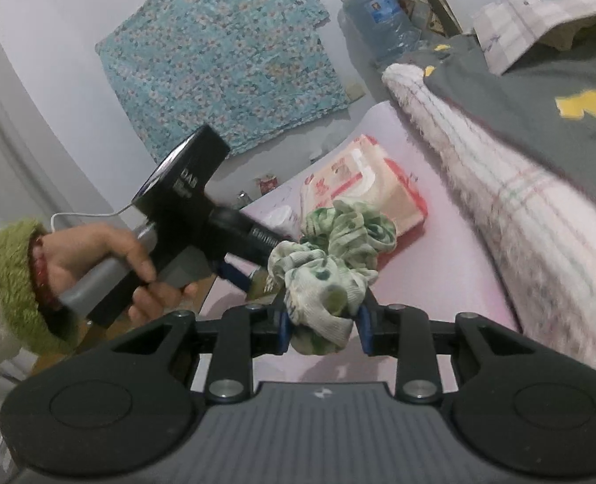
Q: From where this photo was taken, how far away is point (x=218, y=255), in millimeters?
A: 299mm
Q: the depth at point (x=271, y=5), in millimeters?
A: 1423mm
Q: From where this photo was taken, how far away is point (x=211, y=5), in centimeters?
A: 138.4cm
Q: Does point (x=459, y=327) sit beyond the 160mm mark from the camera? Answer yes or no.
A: no
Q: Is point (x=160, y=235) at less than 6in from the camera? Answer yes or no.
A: no
